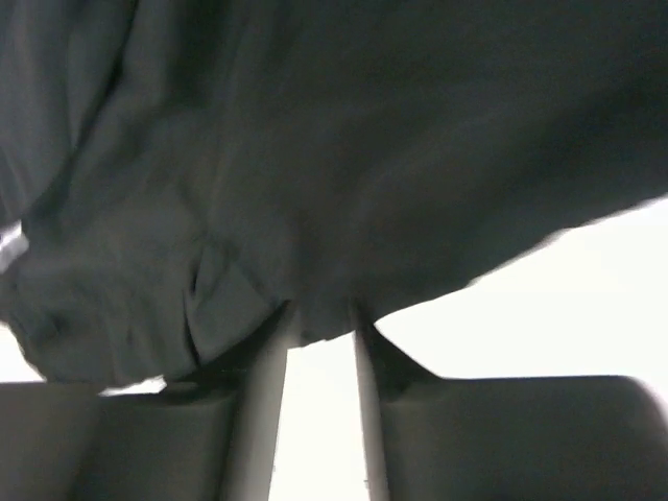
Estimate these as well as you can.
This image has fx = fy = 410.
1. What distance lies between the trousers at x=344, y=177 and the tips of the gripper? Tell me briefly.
Around 5.9 cm to the trousers at x=344, y=177.
